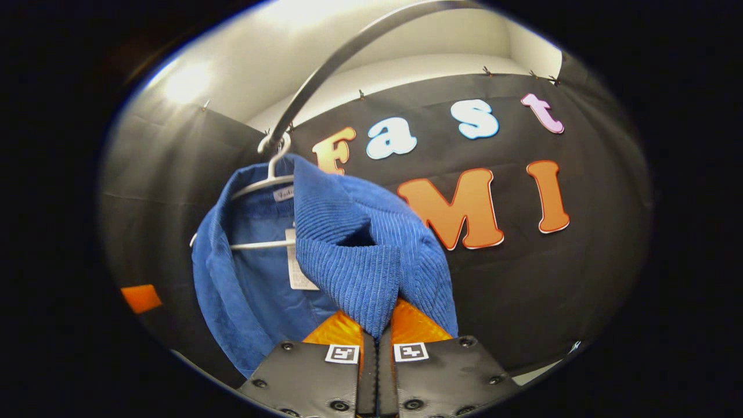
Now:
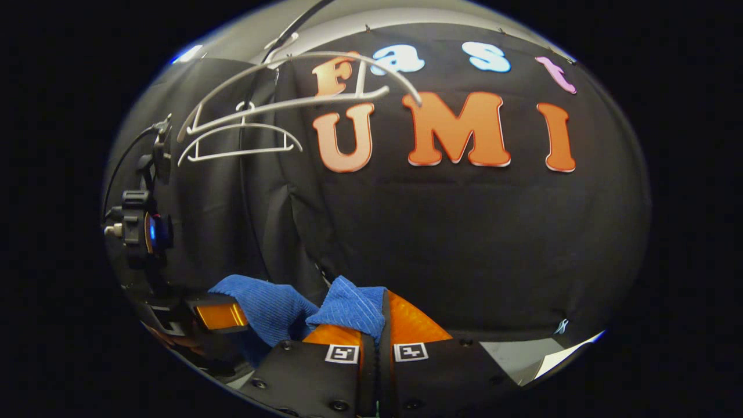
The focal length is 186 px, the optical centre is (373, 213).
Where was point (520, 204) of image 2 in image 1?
[517, 275]
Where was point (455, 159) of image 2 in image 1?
[450, 247]
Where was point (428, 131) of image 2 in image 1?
[424, 222]
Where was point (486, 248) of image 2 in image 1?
[487, 319]
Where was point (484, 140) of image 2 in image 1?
[477, 223]
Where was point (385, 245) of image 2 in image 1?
hidden
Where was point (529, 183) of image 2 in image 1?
[524, 253]
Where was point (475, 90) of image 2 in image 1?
[466, 168]
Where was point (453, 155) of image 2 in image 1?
[448, 244]
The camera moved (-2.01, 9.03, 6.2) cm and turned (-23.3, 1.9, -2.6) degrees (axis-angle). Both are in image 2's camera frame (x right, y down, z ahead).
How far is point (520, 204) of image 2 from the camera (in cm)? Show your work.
Match in image 1: (517, 275)
Lens distortion: too large to triangulate
Estimated depth ≈ 47.7 cm
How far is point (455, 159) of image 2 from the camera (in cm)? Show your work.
Match in image 1: (450, 247)
Lens distortion: too large to triangulate
Estimated depth ≈ 53.4 cm
